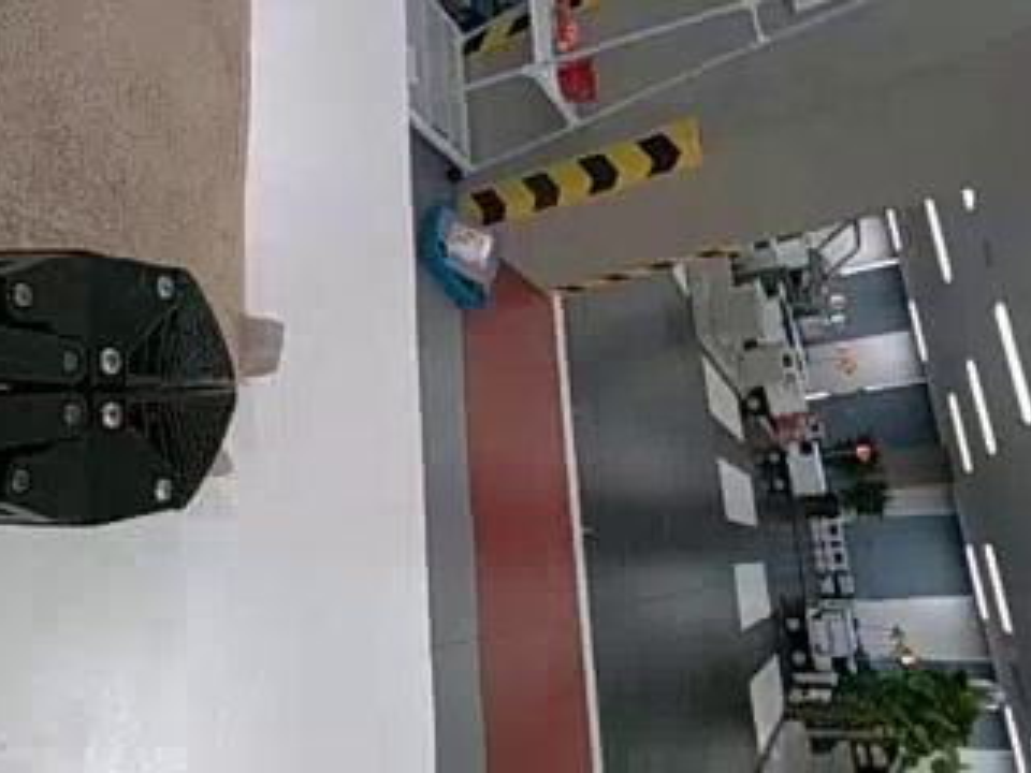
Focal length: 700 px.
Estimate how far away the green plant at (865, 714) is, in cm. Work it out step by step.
True size: about 184.8 cm
Edges: (794, 708), (970, 723)
Apparent size = sqrt((970 - 794)^2 + (723 - 708)^2) = 177 px
Depth = focal length * true size / apparent size = 700 * 184.8 / 177 = 730.8 cm
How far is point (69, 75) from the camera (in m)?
0.24
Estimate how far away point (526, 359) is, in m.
2.76
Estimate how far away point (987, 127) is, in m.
1.97
